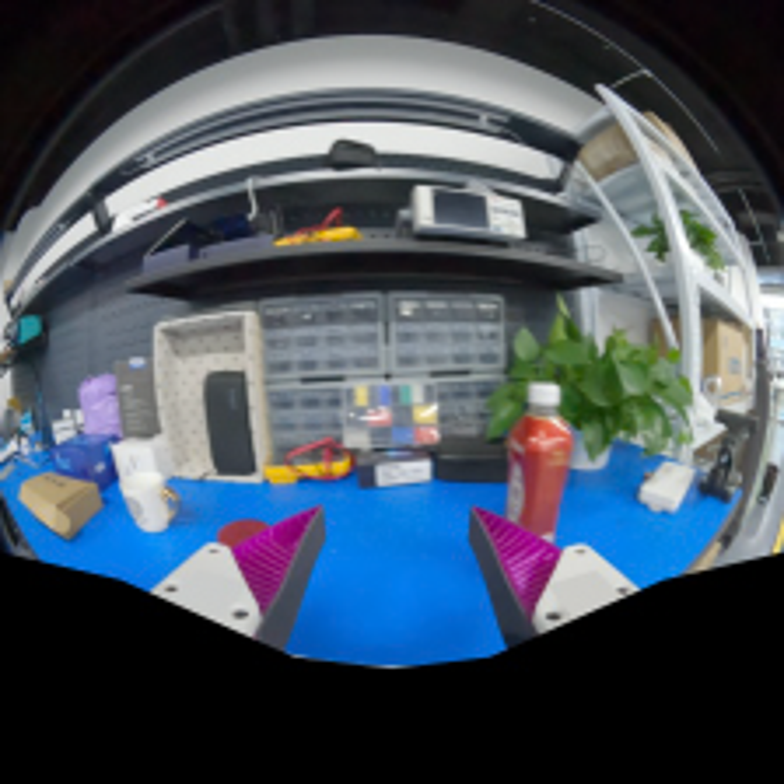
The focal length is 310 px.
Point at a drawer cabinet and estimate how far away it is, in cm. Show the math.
Position in the image: (379, 362)
Edges: (322, 295), (322, 379)
Apparent size = 379 - 295 = 84 px
Physical size: about 18.4 cm
Distance = focal length * physical size / apparent size = 310 * 18.4 / 84 = 67.9 cm
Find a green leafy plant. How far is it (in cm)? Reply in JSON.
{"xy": [624, 379], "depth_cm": 33.6}
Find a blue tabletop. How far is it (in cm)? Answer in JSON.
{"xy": [386, 561], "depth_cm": 33.9}
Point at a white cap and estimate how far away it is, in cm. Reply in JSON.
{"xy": [544, 397], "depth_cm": 26.6}
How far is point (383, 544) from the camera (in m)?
0.38
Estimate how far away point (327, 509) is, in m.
0.48
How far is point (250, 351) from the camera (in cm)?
53.7
